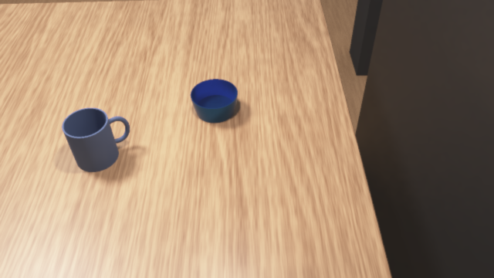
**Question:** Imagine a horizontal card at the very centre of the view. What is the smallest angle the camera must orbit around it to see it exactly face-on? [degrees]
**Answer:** 45

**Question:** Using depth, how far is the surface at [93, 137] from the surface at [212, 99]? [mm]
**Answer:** 305

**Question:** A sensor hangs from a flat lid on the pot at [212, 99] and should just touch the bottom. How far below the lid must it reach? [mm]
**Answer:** 41

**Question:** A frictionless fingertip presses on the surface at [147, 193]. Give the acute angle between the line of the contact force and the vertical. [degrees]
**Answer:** 0

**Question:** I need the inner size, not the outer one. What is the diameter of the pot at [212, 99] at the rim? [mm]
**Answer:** 101

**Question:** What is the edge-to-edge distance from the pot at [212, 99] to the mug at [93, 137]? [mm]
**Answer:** 146

